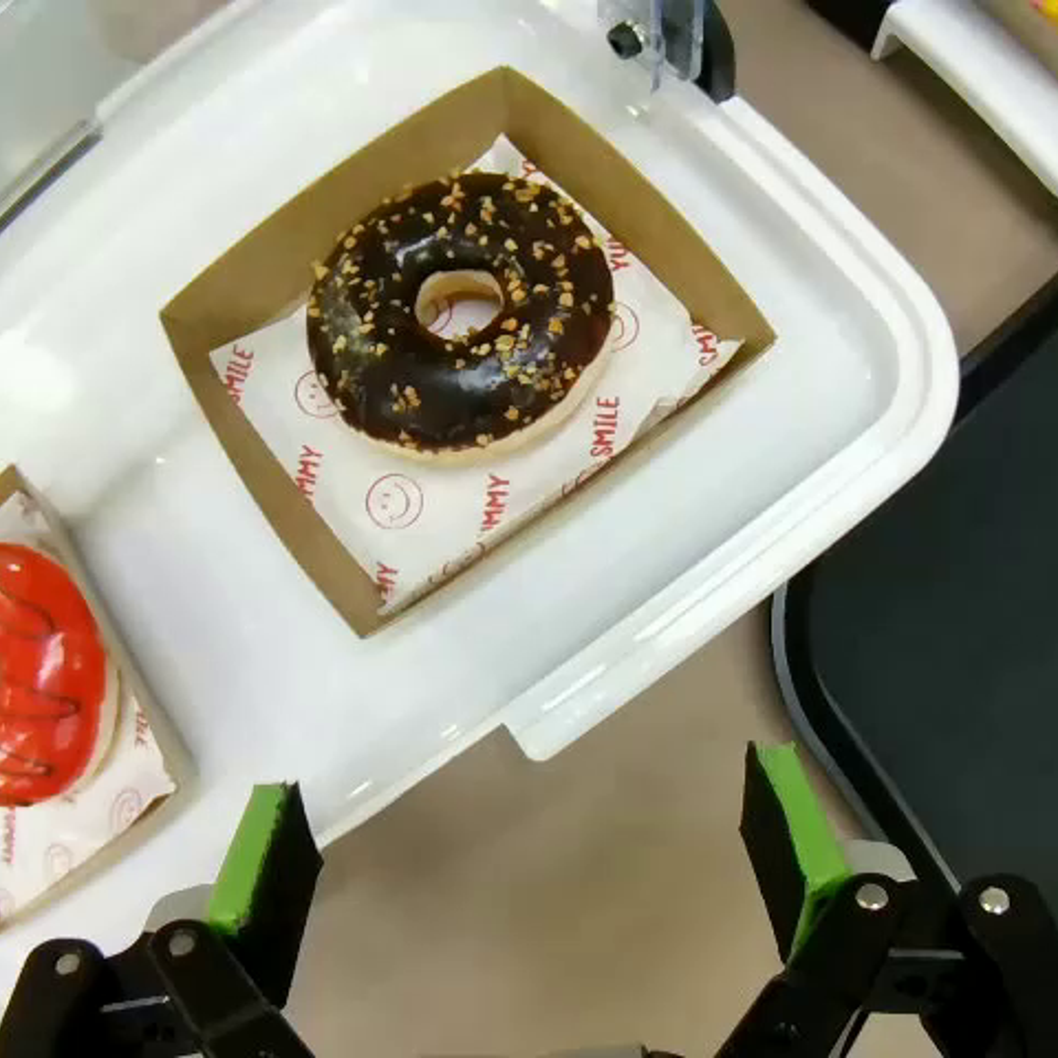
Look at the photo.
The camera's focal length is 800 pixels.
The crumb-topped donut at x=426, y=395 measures nine centimetres across.
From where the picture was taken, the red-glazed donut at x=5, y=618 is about twenty-three centimetres away.
